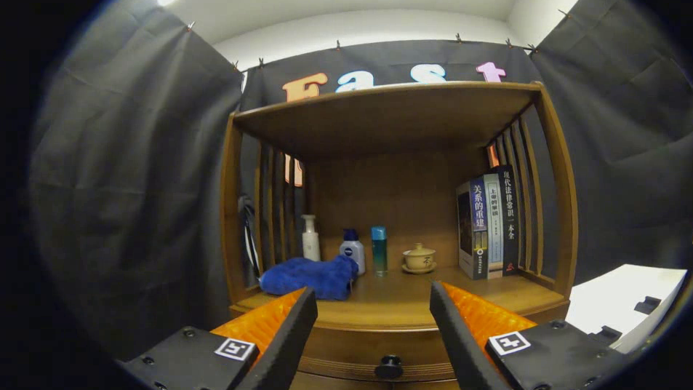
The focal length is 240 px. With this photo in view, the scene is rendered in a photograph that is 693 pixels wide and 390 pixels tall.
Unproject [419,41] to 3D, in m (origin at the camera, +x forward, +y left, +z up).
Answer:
(1.236, -0.462, 1.196)

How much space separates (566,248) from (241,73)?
2068 millimetres

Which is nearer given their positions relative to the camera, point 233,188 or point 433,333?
point 433,333

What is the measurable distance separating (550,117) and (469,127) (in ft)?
0.70

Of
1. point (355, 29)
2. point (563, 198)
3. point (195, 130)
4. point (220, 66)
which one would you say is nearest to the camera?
point (563, 198)

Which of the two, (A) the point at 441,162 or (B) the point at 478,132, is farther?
(A) the point at 441,162

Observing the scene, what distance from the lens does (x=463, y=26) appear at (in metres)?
1.31

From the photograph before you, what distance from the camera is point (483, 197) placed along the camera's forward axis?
44.0cm

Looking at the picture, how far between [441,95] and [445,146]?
310mm

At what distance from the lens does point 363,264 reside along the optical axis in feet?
2.00

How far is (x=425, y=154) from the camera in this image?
660mm

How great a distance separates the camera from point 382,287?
47.8cm

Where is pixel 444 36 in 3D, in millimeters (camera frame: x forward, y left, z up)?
(1299, -699, 1385)

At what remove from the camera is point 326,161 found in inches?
29.29

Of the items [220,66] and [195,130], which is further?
[220,66]

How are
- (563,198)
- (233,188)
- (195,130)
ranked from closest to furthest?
(563,198), (233,188), (195,130)

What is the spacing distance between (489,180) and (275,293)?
511mm

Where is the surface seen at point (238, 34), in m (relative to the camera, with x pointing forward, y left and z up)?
(1.980, 1.375, 2.170)

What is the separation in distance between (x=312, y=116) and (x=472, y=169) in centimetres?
47.8

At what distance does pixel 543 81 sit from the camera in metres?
1.00

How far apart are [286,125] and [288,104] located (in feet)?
0.27

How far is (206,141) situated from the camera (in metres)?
1.11

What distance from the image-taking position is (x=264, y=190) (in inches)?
21.02
